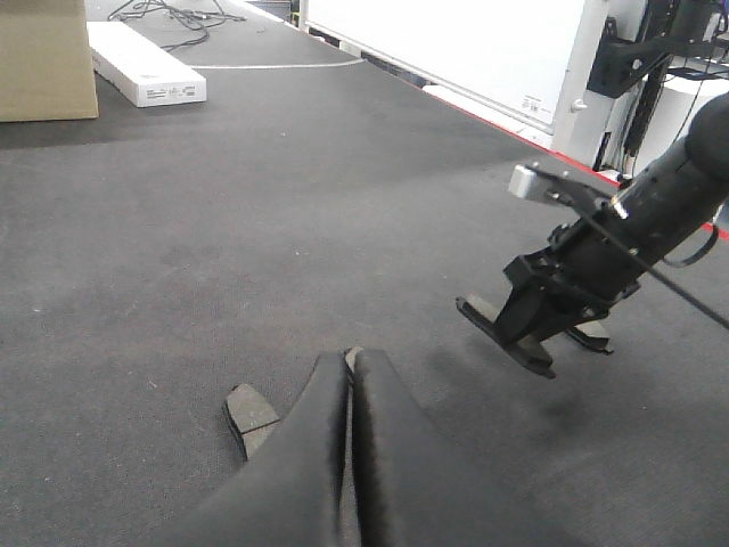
[request] How much more depth does the spot at pixel (399,40) have than the spot at pixel (690,174) in centimetres? Answer in a sentence.
[reply] The gap is 113.1 centimeters.
[request] Which object has the greater depth, the spot at pixel (638,57) or the spot at pixel (640,500)? Answer in a sentence.
[reply] I think the spot at pixel (638,57).
[request] Can you tell me whether the spot at pixel (582,366) or the spot at pixel (694,27) is closer to the camera? Tell me briefly.
[reply] Looks like the spot at pixel (582,366).
[request] So how far away from us is the spot at pixel (117,217) in this picture in centimetres? Tell me briefly.
[reply] 71.1 centimeters or so.
[request] Tell me the distance between the spot at pixel (582,366) and the spot at pixel (640,500). Answer in centimetres. Tell me briefly.
[reply] About 14.6 centimeters, straight-line.
[request] How distant is the spot at pixel (690,174) from the spot at pixel (694,27) in centimetres? Tell me briefly.
[reply] Estimated: 136.9 centimeters.
[request] How far is the spot at pixel (638,57) located from the spot at pixel (117,217) in centimetres? Tell me briefly.
[reply] Roughly 140.6 centimeters.
